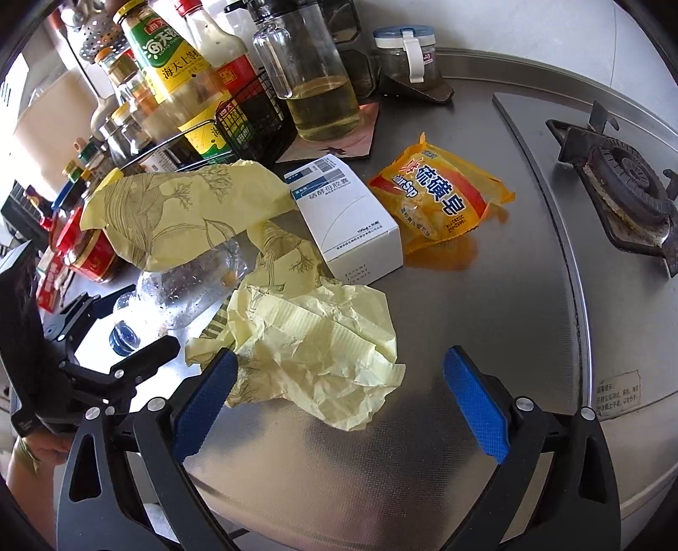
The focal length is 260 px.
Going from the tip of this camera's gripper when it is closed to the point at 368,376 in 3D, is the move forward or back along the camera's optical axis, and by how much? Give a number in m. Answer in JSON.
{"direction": "back", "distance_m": 0.026}

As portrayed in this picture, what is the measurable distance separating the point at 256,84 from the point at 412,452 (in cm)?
37.1

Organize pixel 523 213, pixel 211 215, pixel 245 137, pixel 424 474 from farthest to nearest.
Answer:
pixel 245 137, pixel 523 213, pixel 211 215, pixel 424 474

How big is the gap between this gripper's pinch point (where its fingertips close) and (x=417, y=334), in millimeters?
52

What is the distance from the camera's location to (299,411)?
14.6cm

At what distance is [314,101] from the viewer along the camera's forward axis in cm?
22.3

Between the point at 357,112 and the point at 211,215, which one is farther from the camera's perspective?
the point at 357,112

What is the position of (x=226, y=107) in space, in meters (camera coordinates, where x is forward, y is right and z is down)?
(0.202, -0.112, -0.171)

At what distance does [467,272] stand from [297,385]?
0.418 feet

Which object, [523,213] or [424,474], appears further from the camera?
[523,213]

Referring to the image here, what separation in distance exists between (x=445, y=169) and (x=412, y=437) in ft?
0.541

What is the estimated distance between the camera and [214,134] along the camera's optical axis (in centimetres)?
21.3

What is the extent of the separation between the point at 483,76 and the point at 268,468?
0.563 meters

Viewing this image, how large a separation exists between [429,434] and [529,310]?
0.329ft

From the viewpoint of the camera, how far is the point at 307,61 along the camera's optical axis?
18.3cm

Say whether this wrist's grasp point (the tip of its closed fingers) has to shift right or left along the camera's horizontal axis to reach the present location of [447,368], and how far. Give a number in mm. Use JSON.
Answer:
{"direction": "right", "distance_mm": 49}

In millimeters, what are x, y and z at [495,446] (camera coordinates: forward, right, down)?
(57, 48, 51)

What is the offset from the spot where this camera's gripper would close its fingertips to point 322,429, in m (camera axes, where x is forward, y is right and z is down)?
(0.008, -0.010, 0.054)

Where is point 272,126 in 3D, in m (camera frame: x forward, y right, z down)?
(0.282, -0.083, -0.191)

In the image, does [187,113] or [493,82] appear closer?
[187,113]

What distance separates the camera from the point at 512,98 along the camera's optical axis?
233mm

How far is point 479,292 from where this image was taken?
0.151m

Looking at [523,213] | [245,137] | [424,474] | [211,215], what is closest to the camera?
[424,474]

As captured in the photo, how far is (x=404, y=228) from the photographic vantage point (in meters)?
0.166

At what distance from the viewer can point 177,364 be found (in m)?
0.185

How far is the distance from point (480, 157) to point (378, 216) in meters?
0.157

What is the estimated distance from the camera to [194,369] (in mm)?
178
